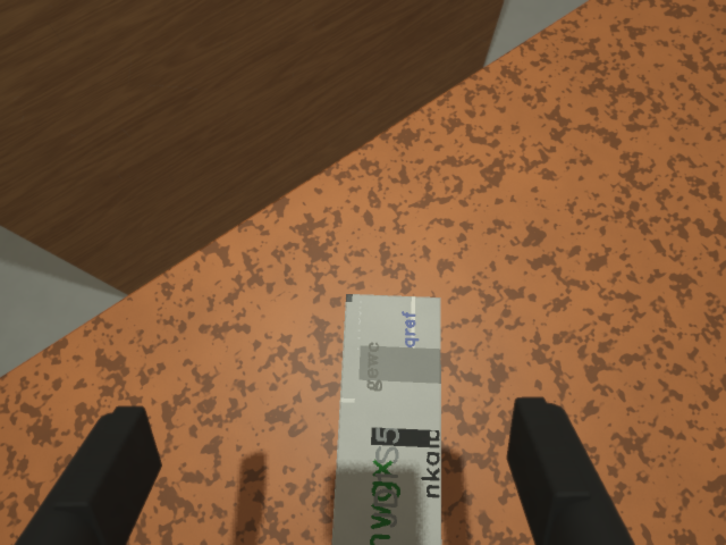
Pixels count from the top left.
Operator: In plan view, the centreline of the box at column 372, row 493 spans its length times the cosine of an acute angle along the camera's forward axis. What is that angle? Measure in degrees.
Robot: 5°
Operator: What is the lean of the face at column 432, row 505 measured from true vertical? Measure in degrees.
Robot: 90°
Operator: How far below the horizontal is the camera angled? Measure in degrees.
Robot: 72°
